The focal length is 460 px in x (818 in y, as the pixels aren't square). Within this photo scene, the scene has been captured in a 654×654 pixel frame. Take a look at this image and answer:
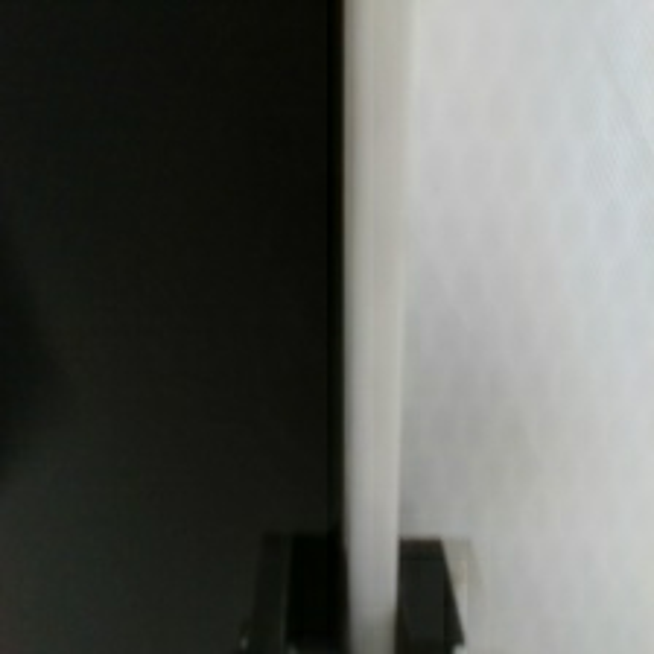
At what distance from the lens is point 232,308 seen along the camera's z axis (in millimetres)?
92

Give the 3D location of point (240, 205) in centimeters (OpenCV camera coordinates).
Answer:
(-1.7, -1.2, 8.7)

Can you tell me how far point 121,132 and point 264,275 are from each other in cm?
3.0

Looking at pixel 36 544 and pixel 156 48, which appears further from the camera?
pixel 36 544

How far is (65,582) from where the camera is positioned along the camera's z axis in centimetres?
10.7

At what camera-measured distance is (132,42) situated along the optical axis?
82mm

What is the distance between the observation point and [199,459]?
9.9 centimetres

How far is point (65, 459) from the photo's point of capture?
100 mm

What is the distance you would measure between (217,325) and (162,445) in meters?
0.021

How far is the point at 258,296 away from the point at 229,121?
0.020 meters

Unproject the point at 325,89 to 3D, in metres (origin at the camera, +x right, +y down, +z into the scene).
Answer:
(-0.001, -0.023, 0.083)

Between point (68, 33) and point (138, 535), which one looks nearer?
point (68, 33)

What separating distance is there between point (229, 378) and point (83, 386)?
0.100 ft

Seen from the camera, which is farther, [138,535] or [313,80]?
[138,535]

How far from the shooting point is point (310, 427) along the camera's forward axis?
0.097 m

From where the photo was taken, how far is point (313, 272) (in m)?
0.090

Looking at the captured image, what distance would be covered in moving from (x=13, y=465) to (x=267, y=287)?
6.1 centimetres

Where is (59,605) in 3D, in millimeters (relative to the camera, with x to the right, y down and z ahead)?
(-64, 38, 109)

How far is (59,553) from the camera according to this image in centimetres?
10.6

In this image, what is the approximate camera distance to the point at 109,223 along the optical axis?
0.089 meters
